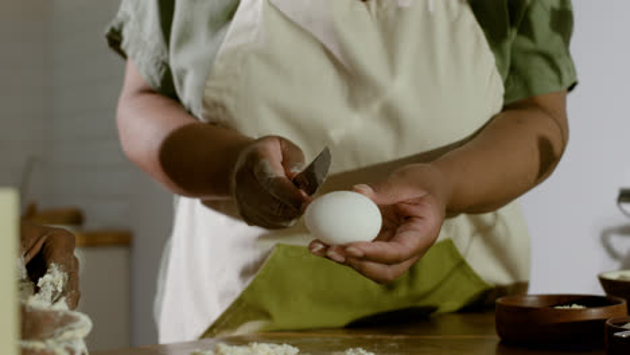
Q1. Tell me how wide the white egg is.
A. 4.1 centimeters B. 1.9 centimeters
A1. A

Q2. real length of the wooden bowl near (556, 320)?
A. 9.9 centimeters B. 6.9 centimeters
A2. A

